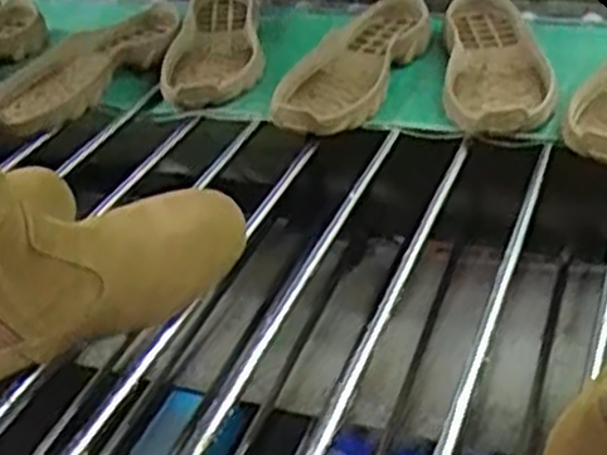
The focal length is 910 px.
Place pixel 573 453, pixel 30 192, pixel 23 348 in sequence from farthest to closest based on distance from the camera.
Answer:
1. pixel 30 192
2. pixel 23 348
3. pixel 573 453

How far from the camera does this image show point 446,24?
100.5 cm

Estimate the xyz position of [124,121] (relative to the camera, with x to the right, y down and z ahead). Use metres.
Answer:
(-0.183, -0.108, 0.927)

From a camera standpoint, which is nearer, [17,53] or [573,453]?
[573,453]

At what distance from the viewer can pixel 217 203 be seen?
2.193ft

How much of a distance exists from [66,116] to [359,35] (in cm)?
32.7

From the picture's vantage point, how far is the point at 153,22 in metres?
1.07

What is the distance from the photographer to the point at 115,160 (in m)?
0.92

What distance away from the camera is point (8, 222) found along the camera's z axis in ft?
1.75

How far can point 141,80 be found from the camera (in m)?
1.01

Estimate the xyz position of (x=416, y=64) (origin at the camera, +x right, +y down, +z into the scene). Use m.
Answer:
(0.120, -0.173, 0.974)

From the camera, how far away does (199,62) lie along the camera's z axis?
102.9cm

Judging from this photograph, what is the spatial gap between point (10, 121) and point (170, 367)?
1.095 feet

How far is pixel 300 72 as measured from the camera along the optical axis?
0.96 metres

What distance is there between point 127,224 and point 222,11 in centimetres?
52.8

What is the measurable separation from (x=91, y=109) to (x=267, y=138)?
419mm

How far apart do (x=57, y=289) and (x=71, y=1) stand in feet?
2.53

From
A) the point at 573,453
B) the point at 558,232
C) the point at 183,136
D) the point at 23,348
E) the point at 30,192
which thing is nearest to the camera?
the point at 573,453

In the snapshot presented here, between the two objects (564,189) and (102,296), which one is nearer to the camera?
(102,296)

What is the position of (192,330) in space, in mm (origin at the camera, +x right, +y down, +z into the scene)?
(-136, 126, 1108)

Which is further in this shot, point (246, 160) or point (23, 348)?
point (246, 160)

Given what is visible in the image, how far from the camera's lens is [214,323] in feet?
3.73

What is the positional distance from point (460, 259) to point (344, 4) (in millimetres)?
374
